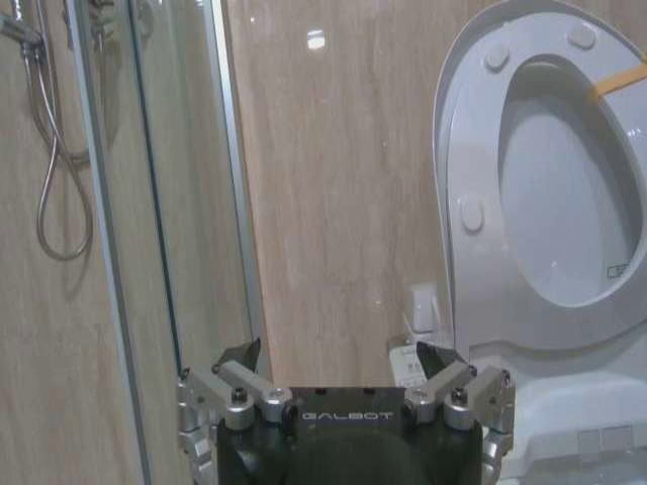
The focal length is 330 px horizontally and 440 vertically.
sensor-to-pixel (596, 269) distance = 55.0 centimetres
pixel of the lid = (566, 212)
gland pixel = not in this picture
